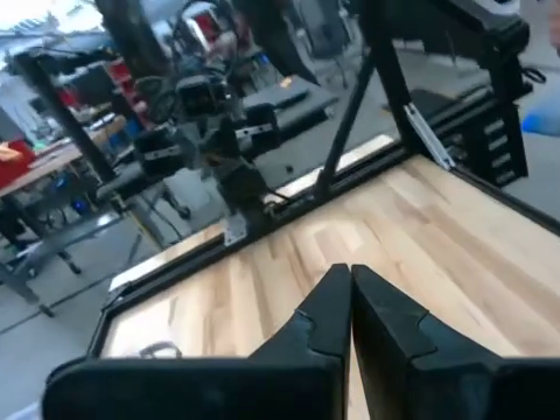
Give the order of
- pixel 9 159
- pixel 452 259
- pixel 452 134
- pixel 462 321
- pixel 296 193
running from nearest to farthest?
1. pixel 462 321
2. pixel 452 259
3. pixel 452 134
4. pixel 296 193
5. pixel 9 159

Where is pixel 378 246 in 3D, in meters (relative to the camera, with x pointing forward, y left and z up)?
(0.585, -0.156, -0.058)

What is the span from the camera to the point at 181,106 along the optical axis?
54.9cm

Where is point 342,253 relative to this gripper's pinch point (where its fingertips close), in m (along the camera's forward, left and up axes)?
(0.508, -0.083, -0.052)

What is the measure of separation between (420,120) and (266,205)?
349mm

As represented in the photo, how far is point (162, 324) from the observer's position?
0.698 metres

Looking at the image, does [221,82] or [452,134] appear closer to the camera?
[221,82]

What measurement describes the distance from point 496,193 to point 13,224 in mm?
3880

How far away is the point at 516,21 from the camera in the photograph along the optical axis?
68.6 centimetres

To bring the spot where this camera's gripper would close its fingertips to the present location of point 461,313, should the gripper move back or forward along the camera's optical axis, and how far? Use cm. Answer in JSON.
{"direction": "forward", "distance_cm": 31.1}

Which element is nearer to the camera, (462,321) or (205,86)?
(462,321)

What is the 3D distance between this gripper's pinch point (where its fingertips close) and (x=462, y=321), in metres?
0.371

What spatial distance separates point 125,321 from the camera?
0.773 m

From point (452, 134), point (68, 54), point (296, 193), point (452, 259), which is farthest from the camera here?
point (68, 54)

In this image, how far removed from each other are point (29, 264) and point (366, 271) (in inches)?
151.28

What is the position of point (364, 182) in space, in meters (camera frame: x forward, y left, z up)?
(0.770, -0.176, 0.057)

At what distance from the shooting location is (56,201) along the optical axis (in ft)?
10.668

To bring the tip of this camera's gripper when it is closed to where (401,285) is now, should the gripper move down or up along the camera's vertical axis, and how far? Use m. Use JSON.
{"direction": "down", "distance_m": 0.082}

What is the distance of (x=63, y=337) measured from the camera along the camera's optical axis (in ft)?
8.698

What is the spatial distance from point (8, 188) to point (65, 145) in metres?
0.420

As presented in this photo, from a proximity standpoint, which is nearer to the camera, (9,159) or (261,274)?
(261,274)

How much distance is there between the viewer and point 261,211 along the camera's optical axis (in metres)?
0.786

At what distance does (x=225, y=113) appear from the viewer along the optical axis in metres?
0.524

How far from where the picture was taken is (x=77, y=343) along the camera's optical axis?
2507 mm

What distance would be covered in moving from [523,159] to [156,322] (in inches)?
32.68

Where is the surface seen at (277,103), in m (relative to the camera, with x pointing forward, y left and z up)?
(1.291, 0.007, 0.362)
